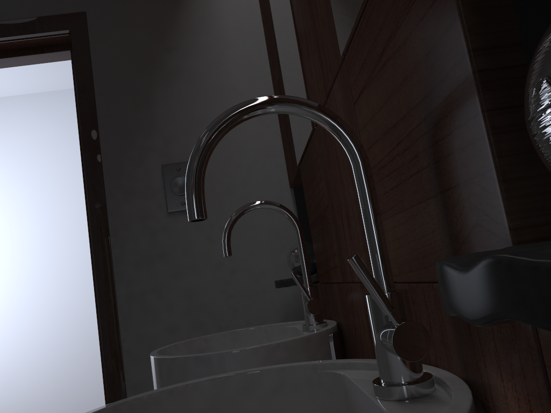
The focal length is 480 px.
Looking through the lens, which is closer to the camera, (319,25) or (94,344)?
(319,25)

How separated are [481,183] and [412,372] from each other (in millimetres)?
193

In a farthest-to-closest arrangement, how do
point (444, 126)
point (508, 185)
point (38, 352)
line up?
point (38, 352)
point (444, 126)
point (508, 185)

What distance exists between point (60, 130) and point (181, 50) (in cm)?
191

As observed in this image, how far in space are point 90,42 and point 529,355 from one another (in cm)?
170

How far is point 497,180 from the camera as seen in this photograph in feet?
1.07

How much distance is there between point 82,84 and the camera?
162 centimetres

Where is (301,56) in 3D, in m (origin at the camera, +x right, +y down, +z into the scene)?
(0.05, -0.32, 1.01)

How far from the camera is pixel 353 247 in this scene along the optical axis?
31.0 inches

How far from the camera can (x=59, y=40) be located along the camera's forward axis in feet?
5.58

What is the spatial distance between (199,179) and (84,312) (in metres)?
2.88

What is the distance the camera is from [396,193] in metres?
0.54

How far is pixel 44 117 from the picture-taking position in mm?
3216

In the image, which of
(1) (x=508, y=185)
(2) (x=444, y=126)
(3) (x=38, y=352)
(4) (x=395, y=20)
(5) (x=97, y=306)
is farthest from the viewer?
(3) (x=38, y=352)

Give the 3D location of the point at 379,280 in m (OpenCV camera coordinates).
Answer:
(0.10, 0.07, 0.46)

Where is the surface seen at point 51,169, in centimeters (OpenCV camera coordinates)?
(-148, -25, 316)

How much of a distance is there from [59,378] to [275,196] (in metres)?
2.20

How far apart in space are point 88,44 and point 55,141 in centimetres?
176

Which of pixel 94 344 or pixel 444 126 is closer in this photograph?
pixel 444 126

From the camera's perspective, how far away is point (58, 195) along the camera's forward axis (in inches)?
123

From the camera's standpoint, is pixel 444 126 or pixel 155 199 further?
pixel 155 199

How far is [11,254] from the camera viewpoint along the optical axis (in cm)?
306

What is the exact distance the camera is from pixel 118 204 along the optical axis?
1566 millimetres
